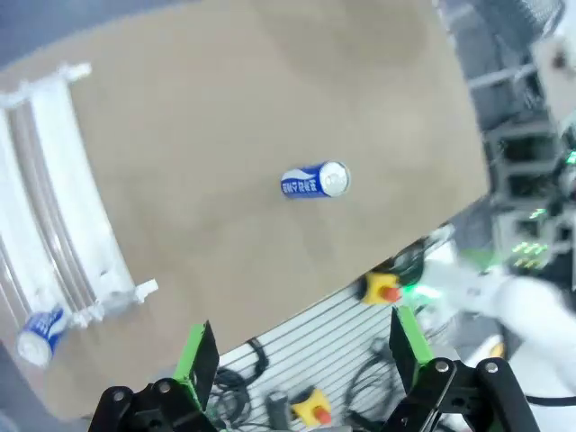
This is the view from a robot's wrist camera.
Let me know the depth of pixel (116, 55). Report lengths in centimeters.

41.3 centimeters

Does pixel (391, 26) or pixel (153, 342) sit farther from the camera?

pixel (391, 26)

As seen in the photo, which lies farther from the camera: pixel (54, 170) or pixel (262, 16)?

pixel (262, 16)

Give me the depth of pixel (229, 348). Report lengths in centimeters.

53.9 centimeters

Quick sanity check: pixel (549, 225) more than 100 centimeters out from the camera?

yes

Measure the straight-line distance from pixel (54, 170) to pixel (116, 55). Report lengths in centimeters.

20.6 centimeters

